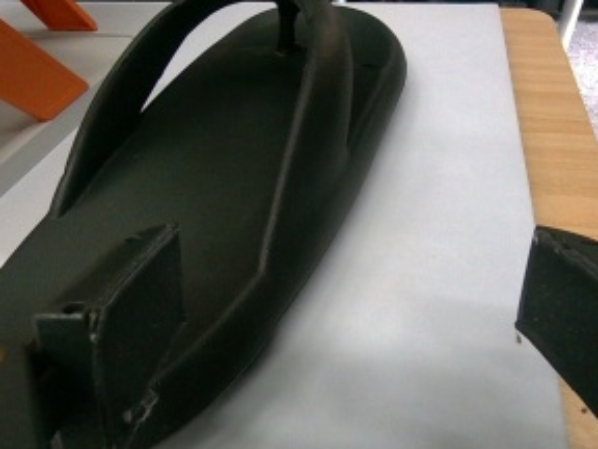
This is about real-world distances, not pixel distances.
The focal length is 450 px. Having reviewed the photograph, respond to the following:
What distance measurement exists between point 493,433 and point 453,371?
0.064 ft

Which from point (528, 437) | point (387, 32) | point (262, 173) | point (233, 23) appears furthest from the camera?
point (233, 23)

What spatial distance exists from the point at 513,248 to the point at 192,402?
12.5 centimetres

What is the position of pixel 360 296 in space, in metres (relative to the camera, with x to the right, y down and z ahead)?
(0.021, 0.025, 0.155)

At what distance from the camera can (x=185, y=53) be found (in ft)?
1.022

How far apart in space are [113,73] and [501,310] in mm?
170

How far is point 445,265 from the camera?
6.39 inches

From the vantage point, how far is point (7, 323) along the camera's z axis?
11.4 cm

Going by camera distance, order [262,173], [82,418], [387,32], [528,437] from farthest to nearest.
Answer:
[387,32]
[262,173]
[528,437]
[82,418]

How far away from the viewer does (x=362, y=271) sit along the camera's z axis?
163 mm

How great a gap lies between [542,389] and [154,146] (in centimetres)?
16.4

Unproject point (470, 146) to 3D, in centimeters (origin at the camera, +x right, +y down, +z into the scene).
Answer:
(8.2, -3.7, 21.4)

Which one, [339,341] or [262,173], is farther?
[262,173]

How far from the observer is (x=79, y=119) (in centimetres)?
24.8

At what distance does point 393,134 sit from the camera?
22.6 cm

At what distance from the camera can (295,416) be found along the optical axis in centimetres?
12.6

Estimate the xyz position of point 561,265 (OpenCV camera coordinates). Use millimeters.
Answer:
(49, 8, 83)

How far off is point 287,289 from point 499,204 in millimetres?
102

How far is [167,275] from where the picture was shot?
0.088 meters

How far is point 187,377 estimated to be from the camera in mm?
112

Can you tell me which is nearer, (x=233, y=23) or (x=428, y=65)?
(x=428, y=65)

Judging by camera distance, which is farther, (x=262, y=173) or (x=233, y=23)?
(x=233, y=23)

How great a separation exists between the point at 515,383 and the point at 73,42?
333 mm
